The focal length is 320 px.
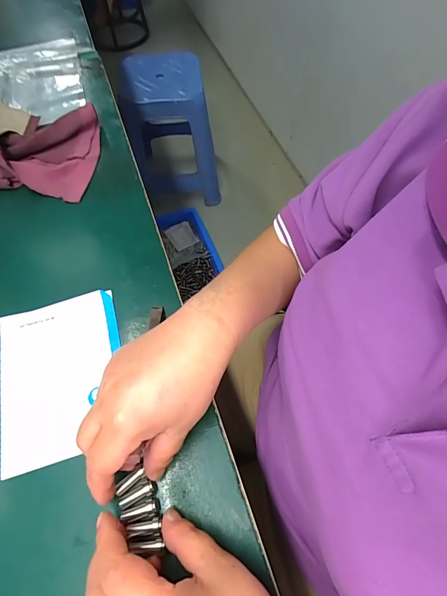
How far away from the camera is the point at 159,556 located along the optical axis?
217mm

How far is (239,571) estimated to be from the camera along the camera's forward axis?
18.8 cm

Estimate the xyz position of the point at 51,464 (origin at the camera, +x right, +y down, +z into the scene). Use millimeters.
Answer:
(-134, 130, 251)

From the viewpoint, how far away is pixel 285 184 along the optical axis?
151.9 centimetres

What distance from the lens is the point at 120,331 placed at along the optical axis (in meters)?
0.30

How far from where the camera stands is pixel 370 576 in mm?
177

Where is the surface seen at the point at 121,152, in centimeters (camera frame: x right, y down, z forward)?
(-13.3, -19.0, 42.0)

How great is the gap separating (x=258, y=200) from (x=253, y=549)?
1464mm

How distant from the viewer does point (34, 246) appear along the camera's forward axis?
353 mm

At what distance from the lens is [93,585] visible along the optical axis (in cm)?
18.0

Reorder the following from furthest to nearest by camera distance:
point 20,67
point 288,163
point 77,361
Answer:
point 288,163
point 20,67
point 77,361

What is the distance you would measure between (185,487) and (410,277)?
215mm

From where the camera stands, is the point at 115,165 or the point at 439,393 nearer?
the point at 439,393

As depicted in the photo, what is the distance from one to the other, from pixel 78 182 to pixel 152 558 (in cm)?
37.7

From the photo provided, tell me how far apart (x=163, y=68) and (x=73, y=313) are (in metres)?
1.22

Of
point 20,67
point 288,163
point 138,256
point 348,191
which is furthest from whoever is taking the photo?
point 288,163

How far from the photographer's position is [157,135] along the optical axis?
4.915 feet

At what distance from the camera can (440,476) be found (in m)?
0.16

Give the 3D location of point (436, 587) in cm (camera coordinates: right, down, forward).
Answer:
(10.1, 13.7, 15.3)

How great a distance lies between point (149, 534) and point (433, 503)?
178 mm

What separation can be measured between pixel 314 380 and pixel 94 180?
1.129ft

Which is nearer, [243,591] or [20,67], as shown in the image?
[243,591]

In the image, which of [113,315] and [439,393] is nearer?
[439,393]
